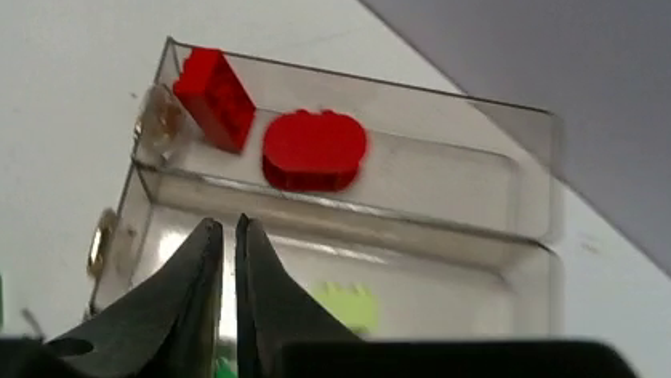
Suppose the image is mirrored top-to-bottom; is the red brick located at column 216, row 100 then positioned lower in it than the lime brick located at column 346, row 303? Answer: Yes
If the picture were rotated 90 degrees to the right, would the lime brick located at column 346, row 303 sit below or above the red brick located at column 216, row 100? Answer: Below
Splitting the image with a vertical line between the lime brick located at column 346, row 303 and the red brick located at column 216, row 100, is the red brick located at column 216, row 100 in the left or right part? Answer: Left
